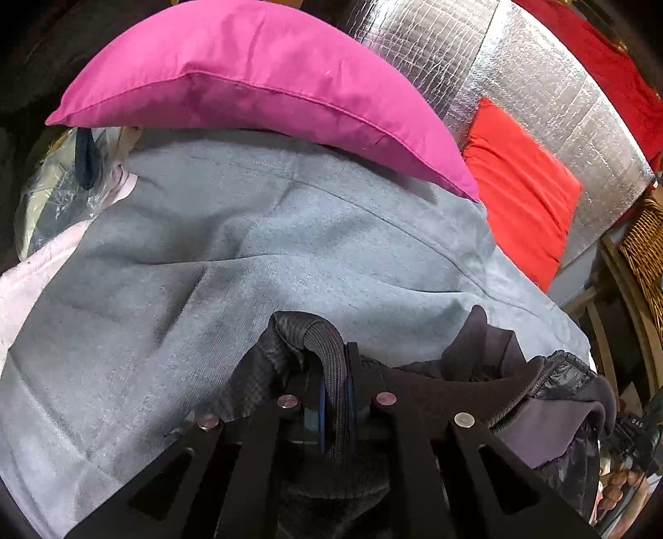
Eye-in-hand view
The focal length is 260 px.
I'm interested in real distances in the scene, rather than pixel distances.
measured distance the spot at (284, 435) to the spot at (239, 333): 13 cm
less depth (the spot at (239, 333) vs the spot at (272, 428)): the spot at (272, 428)
far object the spot at (284, 435) vs the spot at (534, 210): the spot at (534, 210)
far object the spot at (177, 194) vs the spot at (167, 115): the spot at (177, 194)
depth reading for the spot at (279, 280): 22 cm
